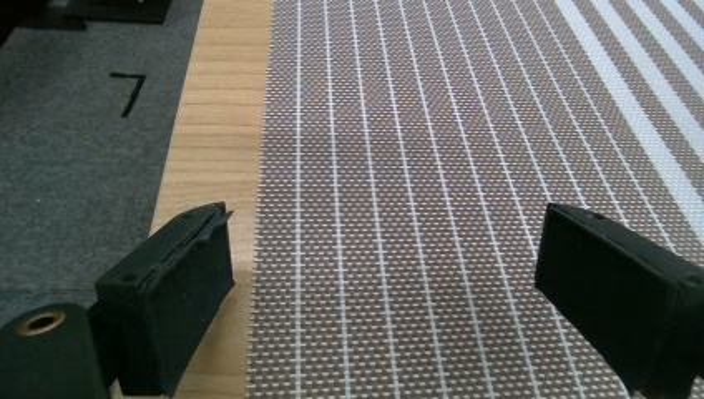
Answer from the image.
the spot at (610, 97) distance from lens = 6.3 inches
the spot at (332, 261) distance from lens = 4.3 inches
farther from lens, the spot at (699, 226) or the spot at (626, 369) = the spot at (699, 226)
3D distance between the mat located at (399, 206) and the spot at (301, 225) = 1.3 inches
the mat located at (399, 206) z-depth = 4.8 inches
the spot at (332, 261) → the spot at (626, 369) length = 2.9 inches
